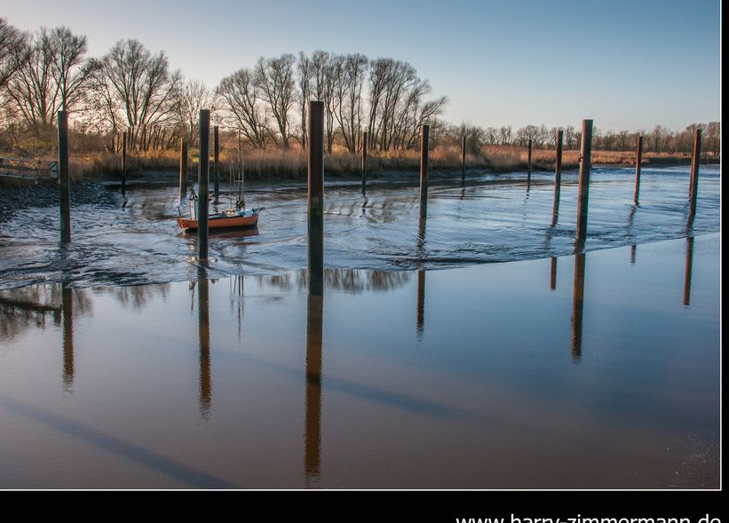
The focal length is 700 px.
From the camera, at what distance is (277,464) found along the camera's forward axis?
5099 millimetres

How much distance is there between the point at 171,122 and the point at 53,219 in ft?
97.5

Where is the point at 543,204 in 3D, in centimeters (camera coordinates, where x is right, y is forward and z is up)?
(756, 2983, 240)

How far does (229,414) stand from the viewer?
6.02 metres

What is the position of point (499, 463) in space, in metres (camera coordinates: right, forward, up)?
(0.98, 5.20, -1.47)

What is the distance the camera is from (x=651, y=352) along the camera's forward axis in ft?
26.3

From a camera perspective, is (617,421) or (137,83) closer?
(617,421)

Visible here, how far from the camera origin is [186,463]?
5091 mm

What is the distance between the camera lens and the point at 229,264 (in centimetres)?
1398

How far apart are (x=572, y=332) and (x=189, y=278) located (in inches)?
264

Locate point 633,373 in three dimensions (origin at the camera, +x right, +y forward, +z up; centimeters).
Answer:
(274, 726, -114)

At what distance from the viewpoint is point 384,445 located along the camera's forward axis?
5448 mm

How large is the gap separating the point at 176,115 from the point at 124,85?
4.49 metres

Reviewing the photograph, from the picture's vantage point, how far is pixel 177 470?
5.00 m

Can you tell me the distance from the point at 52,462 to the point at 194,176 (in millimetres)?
35547

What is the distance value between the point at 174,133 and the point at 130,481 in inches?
1880

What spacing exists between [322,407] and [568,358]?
9.93 ft

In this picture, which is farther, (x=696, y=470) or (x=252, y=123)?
(x=252, y=123)

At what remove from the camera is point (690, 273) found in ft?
43.5

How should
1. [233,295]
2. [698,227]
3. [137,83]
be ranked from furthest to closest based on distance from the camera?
[137,83] > [698,227] > [233,295]

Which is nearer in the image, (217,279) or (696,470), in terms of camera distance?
(696,470)

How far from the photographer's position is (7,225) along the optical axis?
1933 cm

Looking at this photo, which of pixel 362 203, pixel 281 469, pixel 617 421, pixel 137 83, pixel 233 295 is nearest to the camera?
pixel 281 469
